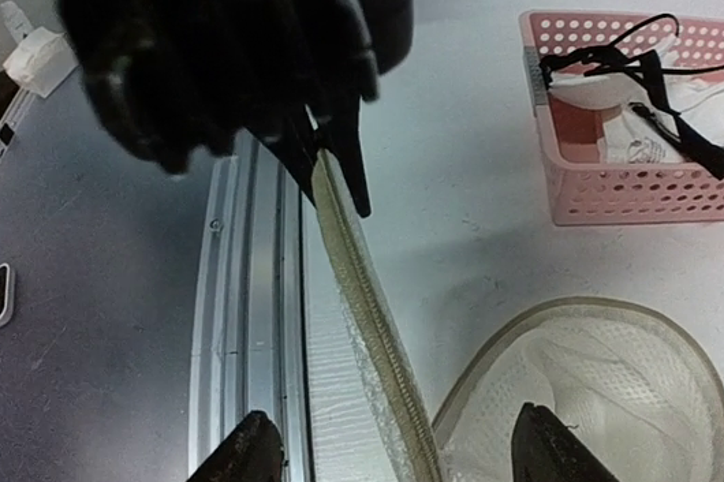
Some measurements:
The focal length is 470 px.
For the fingertips, which is closer: the bra at (679, 94) or the pink basket at (679, 190)?

the pink basket

